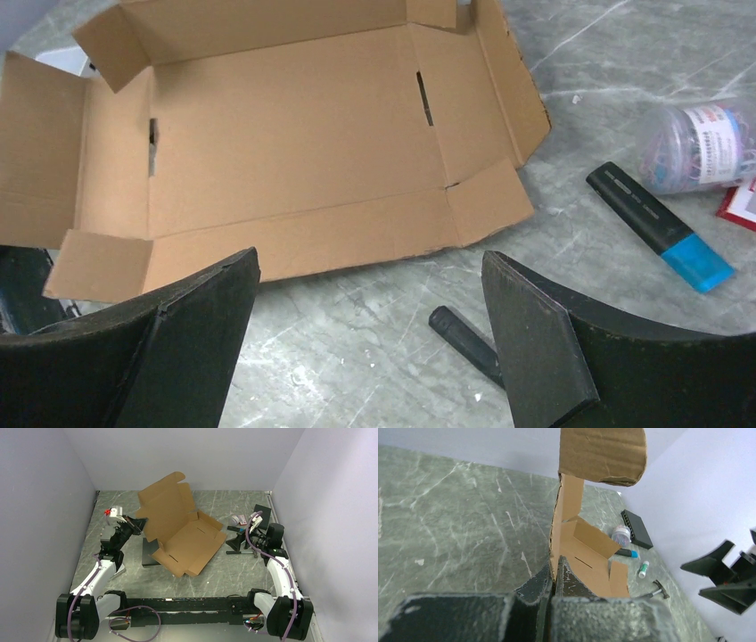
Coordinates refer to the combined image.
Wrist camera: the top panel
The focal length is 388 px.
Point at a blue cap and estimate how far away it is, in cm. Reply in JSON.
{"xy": [697, 262], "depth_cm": 24.7}
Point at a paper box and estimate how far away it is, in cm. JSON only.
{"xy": [286, 134], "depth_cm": 35.3}
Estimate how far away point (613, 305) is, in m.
0.266
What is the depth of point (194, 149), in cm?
35.3
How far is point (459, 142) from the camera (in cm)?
33.4
